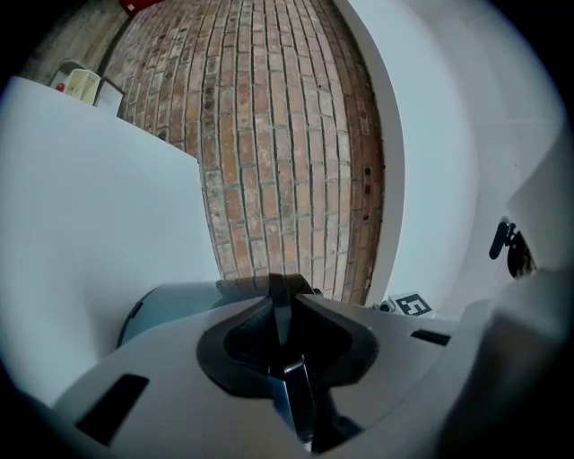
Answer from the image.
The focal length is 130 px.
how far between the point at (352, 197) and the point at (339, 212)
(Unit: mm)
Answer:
About 79 mm
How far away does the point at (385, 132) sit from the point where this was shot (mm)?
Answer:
About 394 mm
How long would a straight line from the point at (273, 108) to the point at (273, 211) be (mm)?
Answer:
About 353 mm
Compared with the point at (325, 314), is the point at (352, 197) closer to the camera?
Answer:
No
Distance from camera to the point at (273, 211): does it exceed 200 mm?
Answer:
Yes
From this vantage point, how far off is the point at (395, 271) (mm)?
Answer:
About 463 mm
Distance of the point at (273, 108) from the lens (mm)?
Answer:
About 363 mm
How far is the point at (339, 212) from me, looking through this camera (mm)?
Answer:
About 497 mm
